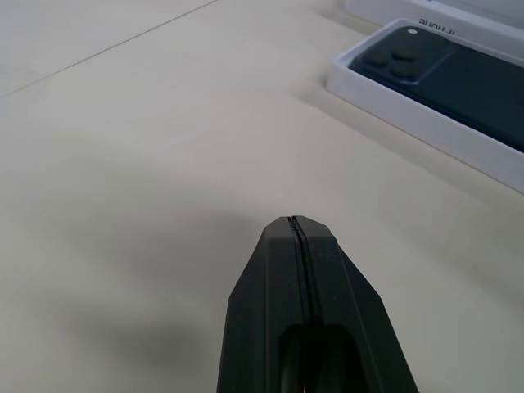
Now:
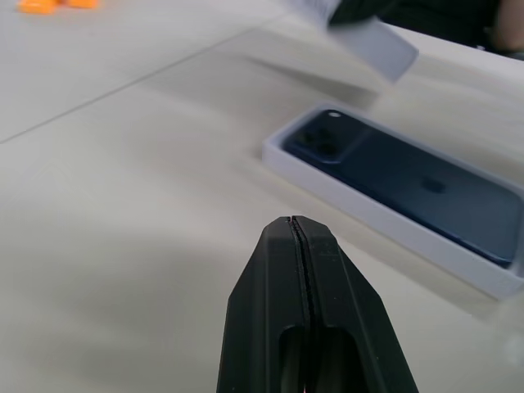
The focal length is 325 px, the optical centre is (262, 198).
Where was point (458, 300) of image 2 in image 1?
out of view
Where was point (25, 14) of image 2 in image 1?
out of view
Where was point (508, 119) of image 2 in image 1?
out of view
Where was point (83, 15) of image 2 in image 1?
out of view
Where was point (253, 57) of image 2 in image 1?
out of view
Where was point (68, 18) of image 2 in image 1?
out of view
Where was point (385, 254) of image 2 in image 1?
[468, 182]
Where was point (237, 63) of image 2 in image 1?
out of view
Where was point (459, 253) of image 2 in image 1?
out of view
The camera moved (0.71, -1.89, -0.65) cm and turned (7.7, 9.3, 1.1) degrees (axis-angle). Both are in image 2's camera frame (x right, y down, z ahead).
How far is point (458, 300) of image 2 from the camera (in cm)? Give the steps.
Match in image 1: out of view, so can't triangulate
Depth ~ 17.3 cm
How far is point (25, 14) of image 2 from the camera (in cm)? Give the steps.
Match in image 1: out of view, so can't triangulate
Depth ~ 35.2 cm
